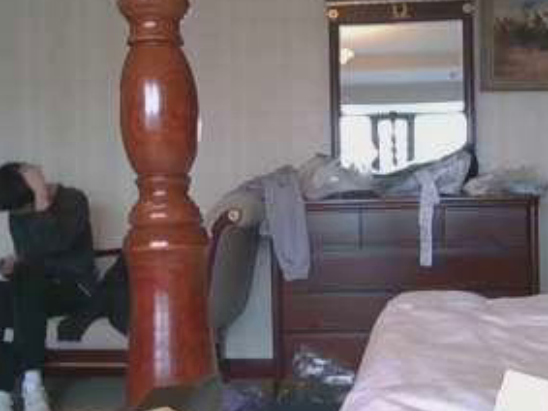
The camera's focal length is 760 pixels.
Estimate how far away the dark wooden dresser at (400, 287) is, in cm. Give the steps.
Physical span ≈ 113.6 cm
Edges: (274, 291), (537, 284)
Apparent span = √((537 - 274)² + (291 - 284)²) = 263 px
Distance from the camera = focal length × physical span / apparent span = 760 × 113.6 / 263 = 328.3 cm
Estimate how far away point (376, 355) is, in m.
1.194
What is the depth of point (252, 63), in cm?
384.0
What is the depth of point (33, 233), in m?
3.408
